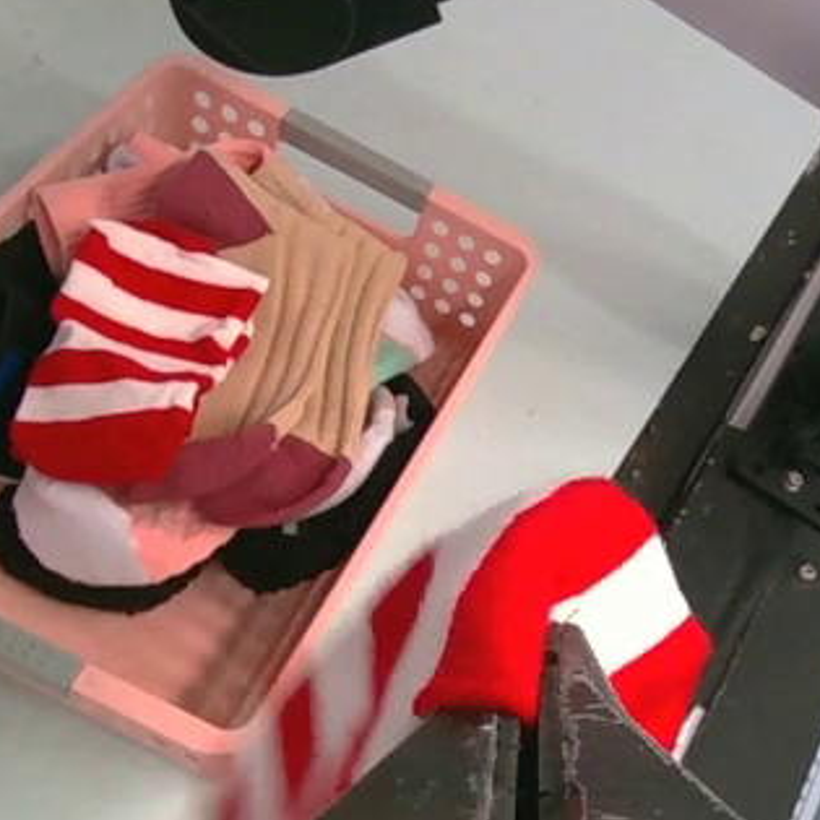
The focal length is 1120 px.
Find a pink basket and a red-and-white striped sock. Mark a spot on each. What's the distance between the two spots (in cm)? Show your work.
Pink basket: pixel (175, 670), depth ≈ 47.4 cm
Red-and-white striped sock: pixel (152, 311), depth ≈ 46.4 cm
Offset across the image ≈ 15.1 cm
Depth offset = 47.4 - 46.4 = 1.0 cm
Straight-line distance = √(offset across the image² + depth offset²) = √(15.1² + 1.0²) = 15.1 cm
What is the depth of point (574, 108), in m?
0.738
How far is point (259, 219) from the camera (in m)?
0.501
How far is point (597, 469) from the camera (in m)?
0.602
